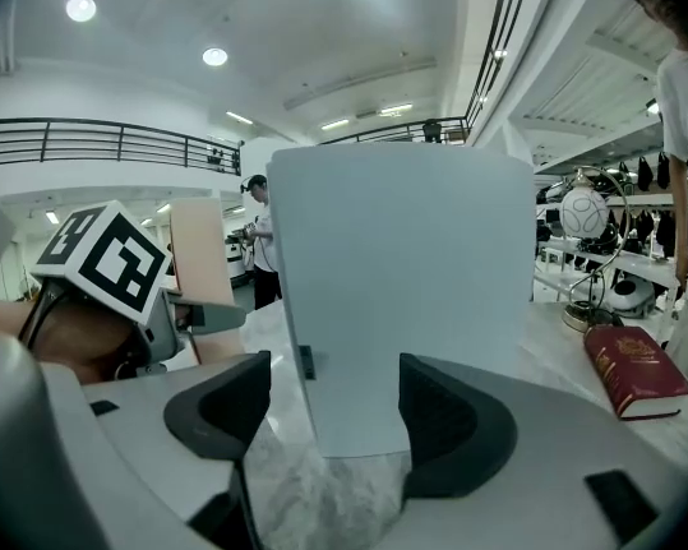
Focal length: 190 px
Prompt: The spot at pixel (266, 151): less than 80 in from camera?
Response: No

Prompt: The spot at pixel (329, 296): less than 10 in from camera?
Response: Yes

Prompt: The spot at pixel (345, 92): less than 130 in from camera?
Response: No

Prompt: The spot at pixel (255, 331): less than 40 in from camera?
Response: Yes

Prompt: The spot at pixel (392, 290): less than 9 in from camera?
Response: Yes

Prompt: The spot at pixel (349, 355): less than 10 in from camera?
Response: Yes

